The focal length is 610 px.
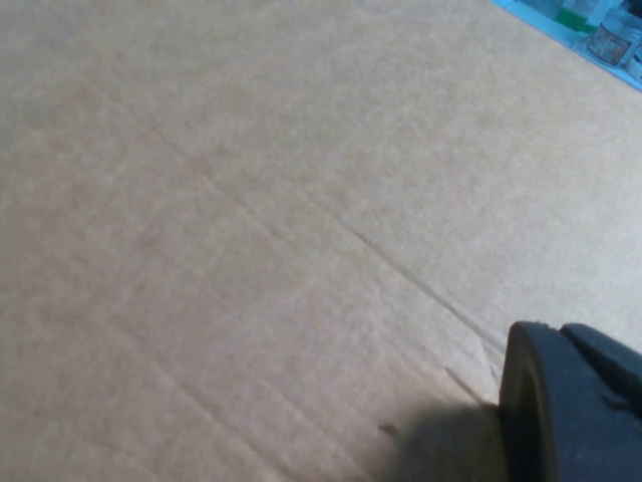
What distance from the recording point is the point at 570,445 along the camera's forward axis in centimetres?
7.7

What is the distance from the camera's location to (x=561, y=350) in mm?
102

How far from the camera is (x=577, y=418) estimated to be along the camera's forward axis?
0.084 m

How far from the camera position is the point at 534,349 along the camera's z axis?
0.336 feet

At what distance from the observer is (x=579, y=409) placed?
0.281ft
